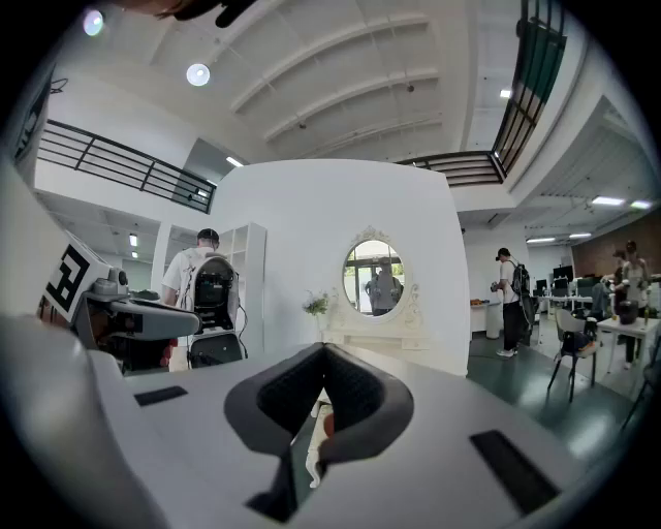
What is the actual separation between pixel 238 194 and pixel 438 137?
5194 millimetres

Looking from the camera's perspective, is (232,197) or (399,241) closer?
(399,241)

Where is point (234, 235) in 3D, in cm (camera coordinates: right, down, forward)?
(-113.4, -37.4, 168.4)

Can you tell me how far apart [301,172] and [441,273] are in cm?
171.6

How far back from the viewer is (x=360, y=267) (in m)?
1.153

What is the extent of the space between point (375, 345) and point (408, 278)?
1.638 feet

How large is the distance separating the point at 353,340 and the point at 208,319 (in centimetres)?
96.7

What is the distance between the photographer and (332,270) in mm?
1229

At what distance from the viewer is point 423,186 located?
3.379 feet

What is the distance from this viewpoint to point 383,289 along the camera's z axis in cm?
105.1

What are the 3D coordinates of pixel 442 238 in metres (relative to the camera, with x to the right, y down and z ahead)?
(0.778, -0.193, 0.928)

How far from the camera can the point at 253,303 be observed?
1481 millimetres

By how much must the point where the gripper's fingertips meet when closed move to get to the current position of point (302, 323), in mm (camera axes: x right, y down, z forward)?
(-230, 445, 1181)

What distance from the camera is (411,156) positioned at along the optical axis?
3.472m

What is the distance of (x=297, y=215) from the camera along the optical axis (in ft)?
4.941

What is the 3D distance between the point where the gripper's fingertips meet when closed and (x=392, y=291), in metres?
1.024

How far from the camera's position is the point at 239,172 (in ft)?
8.008

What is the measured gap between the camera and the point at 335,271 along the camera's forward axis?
3.985 ft

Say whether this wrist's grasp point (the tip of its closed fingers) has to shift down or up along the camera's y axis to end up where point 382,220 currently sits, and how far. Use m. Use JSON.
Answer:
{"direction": "up", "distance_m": 0.399}

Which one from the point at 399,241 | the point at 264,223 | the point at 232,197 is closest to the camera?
the point at 399,241

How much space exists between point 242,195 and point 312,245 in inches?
67.27

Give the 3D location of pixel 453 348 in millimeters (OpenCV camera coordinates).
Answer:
(793, 527, 769)

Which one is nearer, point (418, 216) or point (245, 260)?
point (418, 216)

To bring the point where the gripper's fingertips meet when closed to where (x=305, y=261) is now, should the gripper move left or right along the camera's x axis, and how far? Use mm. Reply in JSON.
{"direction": "left", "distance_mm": 209}

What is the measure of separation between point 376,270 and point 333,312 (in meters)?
0.454

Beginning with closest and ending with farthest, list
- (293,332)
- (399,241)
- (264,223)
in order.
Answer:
(399,241), (293,332), (264,223)

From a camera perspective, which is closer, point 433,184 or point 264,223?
point 433,184
